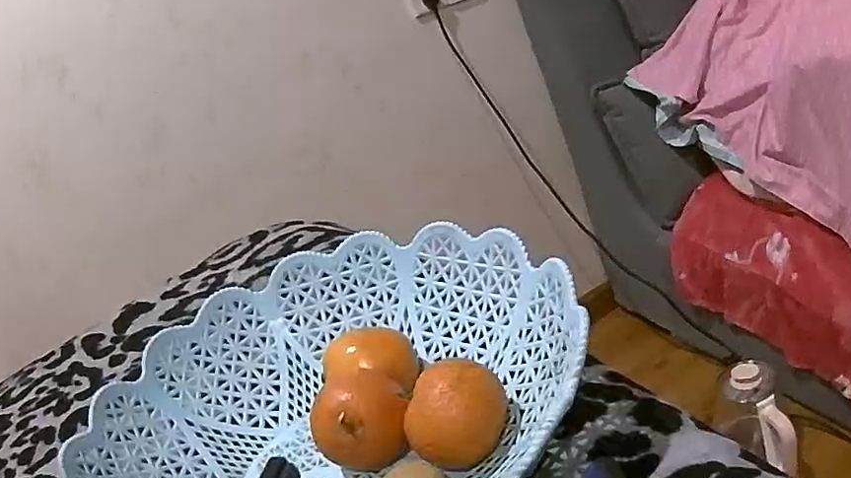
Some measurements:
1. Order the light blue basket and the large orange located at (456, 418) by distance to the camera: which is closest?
the large orange
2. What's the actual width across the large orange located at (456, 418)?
3.3 cm
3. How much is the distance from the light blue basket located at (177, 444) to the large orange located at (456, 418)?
14.3 cm
